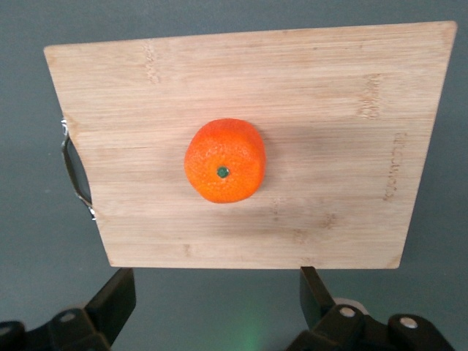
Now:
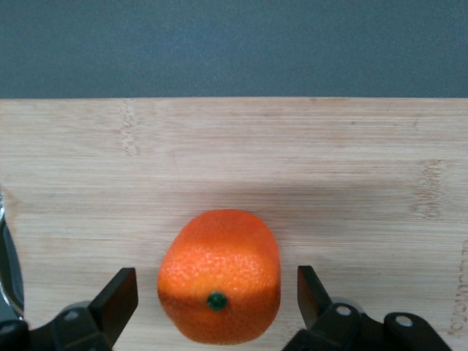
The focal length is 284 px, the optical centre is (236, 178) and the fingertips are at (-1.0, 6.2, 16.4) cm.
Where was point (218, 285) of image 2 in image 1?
[222, 161]
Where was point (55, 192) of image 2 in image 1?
[102, 115]
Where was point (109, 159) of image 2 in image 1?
[139, 87]
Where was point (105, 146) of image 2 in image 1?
[135, 77]
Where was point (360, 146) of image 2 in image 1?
[320, 66]
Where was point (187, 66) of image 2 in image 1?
[189, 9]
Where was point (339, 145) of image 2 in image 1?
[305, 66]
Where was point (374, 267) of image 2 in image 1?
[332, 156]
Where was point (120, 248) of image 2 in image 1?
[153, 153]
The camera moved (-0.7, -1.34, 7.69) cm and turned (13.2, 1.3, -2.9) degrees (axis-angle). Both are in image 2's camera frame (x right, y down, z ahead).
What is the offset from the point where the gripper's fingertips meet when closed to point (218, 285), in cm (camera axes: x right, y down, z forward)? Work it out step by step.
Same point in image 1: (222, 161)
Lens distortion: small
Without the rotation = (222, 161) rotated by (-13.2, -1.3, 2.9) degrees = (215, 226)
Shift in y = 226 - 285 = -59 px
Pixels from centre = 226 - 178 = 48 px
Depth = (focal length * move down - pixels from centre * move ahead) / shift = (284 * (-1.34) - 48 * 7.69) / (-59) = (-380.56 - 369.12) / (-59) = -749.68 / (-59) = 12.7 cm
Right of the camera = (x - centre x) * depth / focal length = (218 - 236) * 12.7 / 284 = -0.8 cm
Down from the camera = (y - centre y) * depth / focal length = (285 - 178) * 12.7 / 284 = 4.8 cm
From the fingertips = (right, down, depth) - fingertips = (-0.8, 4.8, 12.7) - (-1.0, 6.2, 16.4) = (0.2, -1.4, -3.7) cm
Between the fingers? maybe
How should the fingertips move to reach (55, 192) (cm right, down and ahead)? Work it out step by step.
Same point in image 1: (102, 115)
Lens distortion: small
Without the rotation = (102, 115) rotated by (-13.2, -1.3, 2.9) degrees = (99, 174)
Shift in x = 99 - 55 = 44 px
Pixels from centre = 99 - 236 = -137 px
Depth = (focal length * move right - pixels from centre * move ahead) / shift = (284 * (-0.7) - (-137) * 7.69) / 44 = (-198.8 - (-1053.53)) / 44 = 854.73 / 44 = 19.4 cm
Right of the camera = (x - centre x) * depth / focal length = (55 - 236) * 19.4 / 284 = -12.4 cm
Down from the camera = (y - centre y) * depth / focal length = (192 - 178) * 19.4 / 284 = 1.0 cm
From the fingertips = (right, down, depth) - fingertips = (-12.4, 1.0, 19.4) - (-1.0, 6.2, 16.4) = (-11.4, -5.2, 3.0) cm
Between the fingers? no
